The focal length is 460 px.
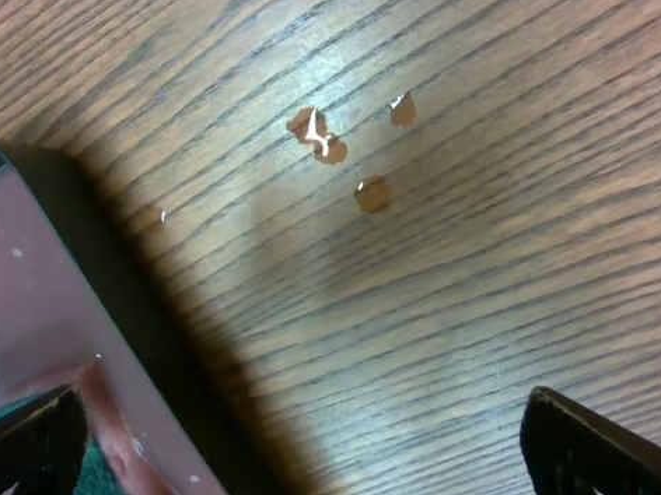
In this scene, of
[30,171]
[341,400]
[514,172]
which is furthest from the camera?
[341,400]

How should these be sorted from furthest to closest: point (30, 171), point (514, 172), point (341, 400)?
point (341, 400), point (514, 172), point (30, 171)

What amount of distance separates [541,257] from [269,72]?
0.12 metres

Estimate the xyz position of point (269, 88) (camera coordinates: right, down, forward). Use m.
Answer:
(-0.022, -0.057, 0.162)

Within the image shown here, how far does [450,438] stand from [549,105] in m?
0.14

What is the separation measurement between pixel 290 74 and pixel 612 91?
0.355 feet

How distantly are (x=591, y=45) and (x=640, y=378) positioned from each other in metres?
0.12

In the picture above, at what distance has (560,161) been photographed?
16.2cm

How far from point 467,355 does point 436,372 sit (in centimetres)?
1.4

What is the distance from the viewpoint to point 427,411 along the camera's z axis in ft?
0.63

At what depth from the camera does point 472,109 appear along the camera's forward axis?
0.523ft

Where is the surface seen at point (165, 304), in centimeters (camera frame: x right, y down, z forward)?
(-6.9, 2.4, 18.8)

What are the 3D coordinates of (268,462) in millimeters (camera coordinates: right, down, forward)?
(-28, 98, 205)

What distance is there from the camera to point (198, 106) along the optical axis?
166 mm

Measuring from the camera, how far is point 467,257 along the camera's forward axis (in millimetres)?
174

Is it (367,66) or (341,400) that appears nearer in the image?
(367,66)

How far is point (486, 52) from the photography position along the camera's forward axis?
154mm

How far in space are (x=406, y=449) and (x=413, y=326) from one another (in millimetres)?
58

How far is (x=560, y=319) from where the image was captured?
177 millimetres

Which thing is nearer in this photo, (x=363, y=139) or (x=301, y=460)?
(x=363, y=139)

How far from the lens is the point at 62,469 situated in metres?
0.08

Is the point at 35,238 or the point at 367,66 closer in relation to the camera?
the point at 367,66

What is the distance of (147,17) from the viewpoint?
0.521 ft
